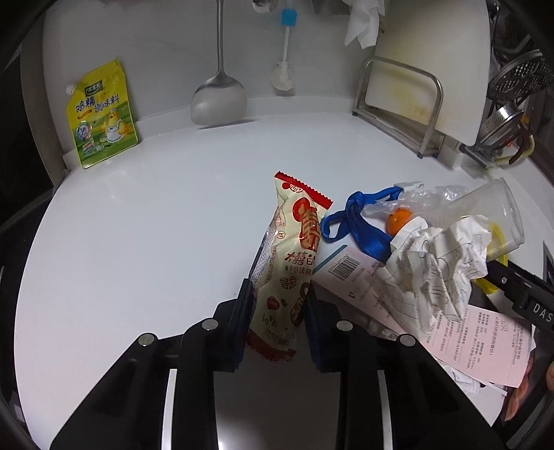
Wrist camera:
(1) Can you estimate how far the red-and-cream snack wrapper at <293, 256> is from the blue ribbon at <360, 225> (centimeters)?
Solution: My estimate is 8.1 centimetres.
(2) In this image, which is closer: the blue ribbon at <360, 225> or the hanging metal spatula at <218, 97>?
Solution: It's the blue ribbon.
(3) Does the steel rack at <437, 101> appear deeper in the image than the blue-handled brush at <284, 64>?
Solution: No.
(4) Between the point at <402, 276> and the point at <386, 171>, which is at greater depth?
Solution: It's the point at <386, 171>.
